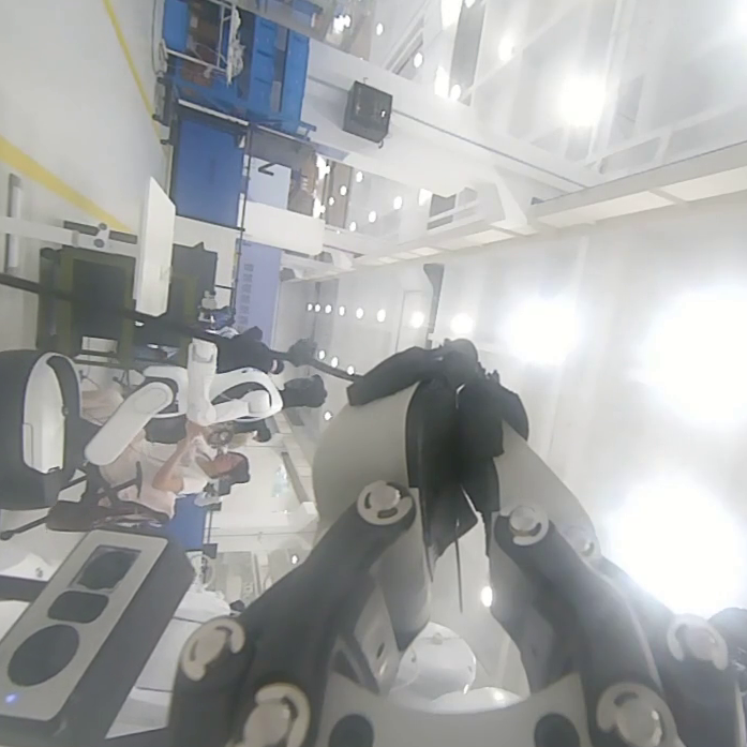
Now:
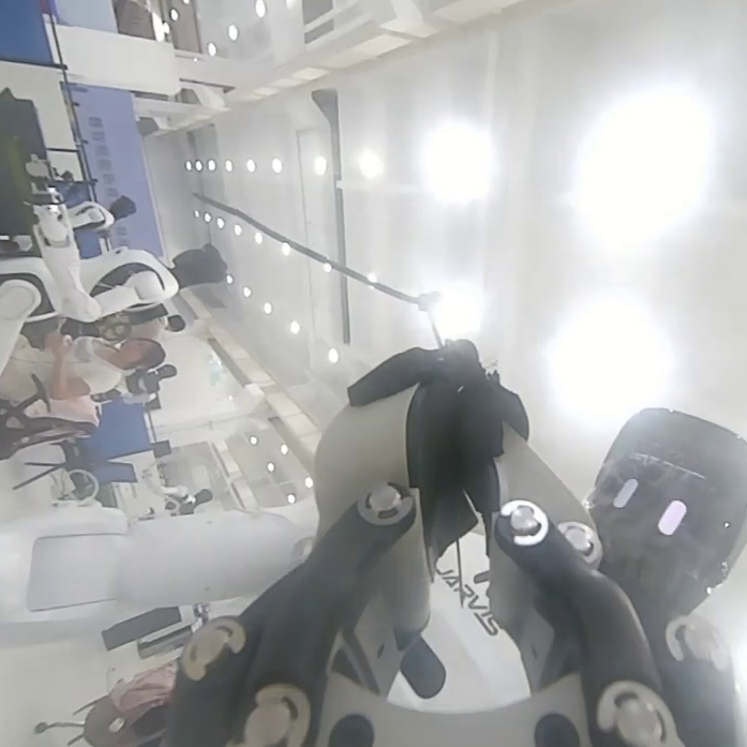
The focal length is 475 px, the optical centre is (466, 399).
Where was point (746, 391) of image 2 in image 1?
out of view
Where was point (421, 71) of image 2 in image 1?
[519, 258]
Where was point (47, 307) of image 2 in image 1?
[174, 407]
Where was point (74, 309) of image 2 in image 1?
[195, 412]
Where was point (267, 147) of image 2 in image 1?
[377, 300]
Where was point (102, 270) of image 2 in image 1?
[227, 384]
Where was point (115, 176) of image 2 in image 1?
[249, 308]
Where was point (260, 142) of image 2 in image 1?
[372, 296]
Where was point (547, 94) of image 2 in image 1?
[628, 287]
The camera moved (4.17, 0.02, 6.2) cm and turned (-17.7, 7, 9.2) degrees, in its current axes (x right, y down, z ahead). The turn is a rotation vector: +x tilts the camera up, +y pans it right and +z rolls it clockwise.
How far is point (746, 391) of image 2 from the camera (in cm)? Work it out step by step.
Same point in image 1: out of view, so can't triangulate
Estimated depth ≈ 478.9 cm
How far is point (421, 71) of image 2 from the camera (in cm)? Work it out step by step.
Same point in image 1: (519, 258)
Lens distortion: small
With the camera's turn undone = (519, 258) rotated by (17.7, -7, -9.2) degrees = (424, 74)
Shift in x = 424 - 421 = 3 px, too small to triangulate
Estimated depth ≈ 712.6 cm
